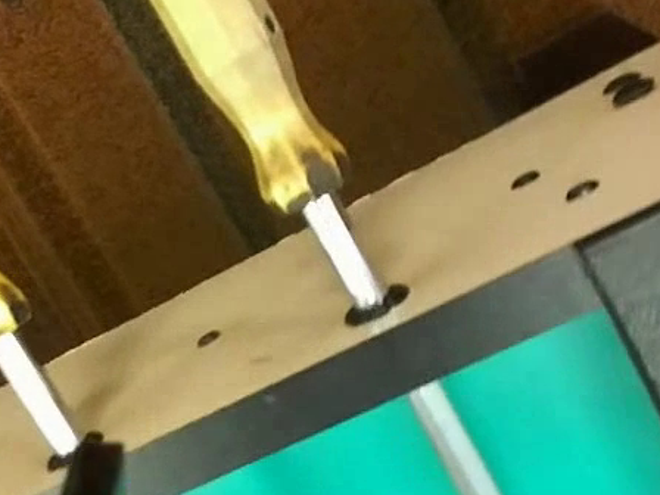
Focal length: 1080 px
Work out how far the point at (367,292) is from the camera's viewpoint. Report lengths in mm. Tell me briefly.
Around 432 mm.

The point at (16,351) — depth? Report lengths in mm. Tell me briefly.
Estimated at 455 mm.

From the camera, how far is the point at (557,86)? Report lengths in mm. Answer in a sentence.
It's 1228 mm away.

In the actual world, the point at (600,260) is how far from the point at (557,86)? Report lengths in mm. Tell me briefly.
871 mm or so.

The point at (486,181) and the point at (600,260): which of them is farther from the lens? Answer in a sentence.
The more distant is the point at (486,181).

Which one is more in the foreground, the point at (517,143) or the point at (190,201)? Answer in a sentence.
I'd say the point at (517,143).

